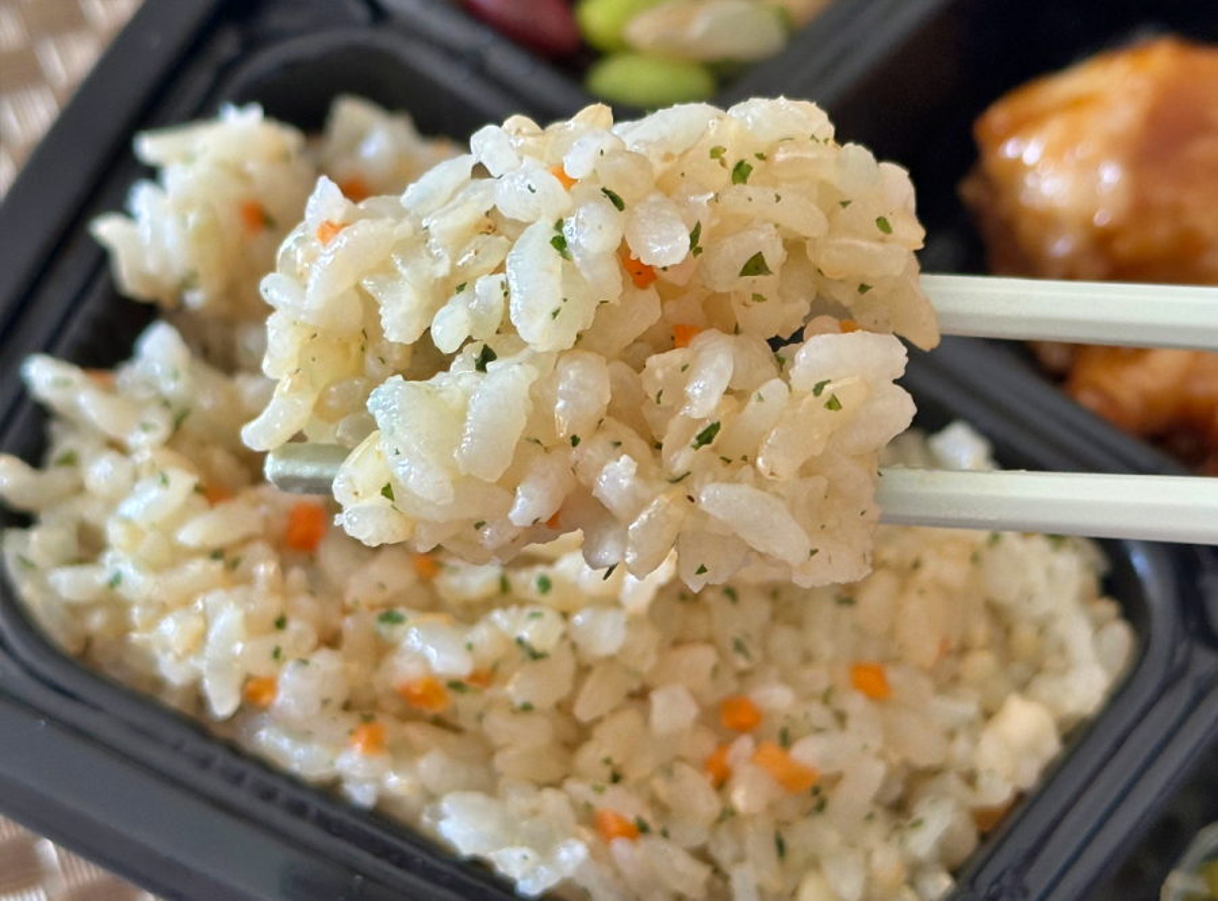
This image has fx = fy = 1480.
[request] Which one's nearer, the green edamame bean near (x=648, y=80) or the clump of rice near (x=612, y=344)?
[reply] the clump of rice
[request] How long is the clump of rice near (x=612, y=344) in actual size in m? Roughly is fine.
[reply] 0.04 m
